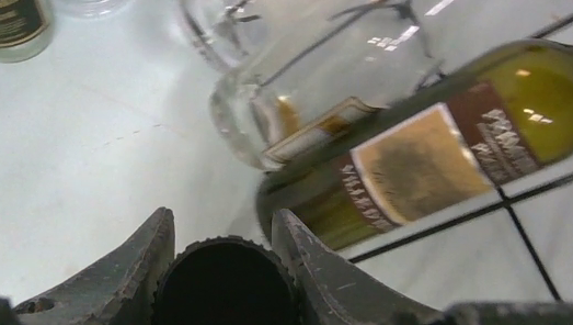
> At what distance from the camera does the surface at (373, 248) appear?
a) 64.0 cm b) 38.9 cm
b
> Looking from the camera, how much further away is the surface at (104, 139) than the surface at (373, 201)?
a) 19.9 cm b) 9.5 cm c) 41.9 cm
b
> The surface at (434, 9) is how far from the camera?
a) 14.9 cm b) 118.1 cm c) 59.3 cm d) 29.7 cm
d
> How far does the camera sit from the surface at (471, 203)?
a) 100.5 cm b) 42.4 cm c) 65.3 cm d) 27.5 cm
b
> How far away does the surface at (364, 233) sit from the point where this was shot?
a) 30.9 cm b) 123.7 cm c) 247.3 cm d) 61.8 cm
a
> Has the surface at (451, 170) got more than 13 cm of space between it and the camera?
a) Yes b) No
a
